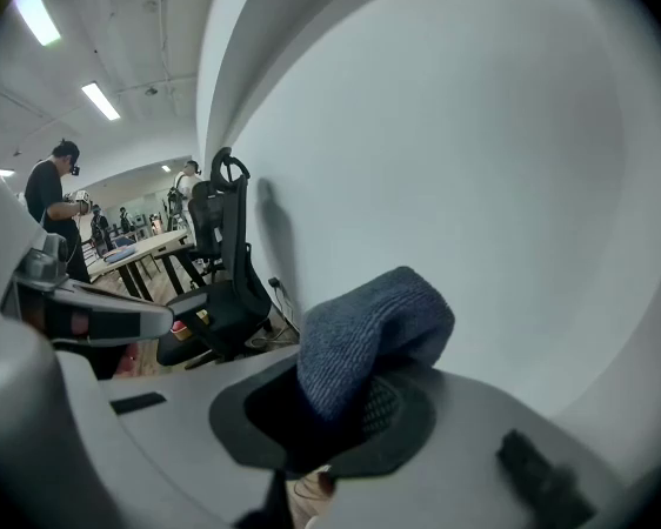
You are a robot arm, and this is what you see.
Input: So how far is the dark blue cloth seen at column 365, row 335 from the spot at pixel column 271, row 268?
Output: 42.9 in
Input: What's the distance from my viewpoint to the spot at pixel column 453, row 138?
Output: 7.2 in
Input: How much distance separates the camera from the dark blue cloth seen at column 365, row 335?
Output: 2.5 in
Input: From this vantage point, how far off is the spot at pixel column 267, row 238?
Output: 37.4 in
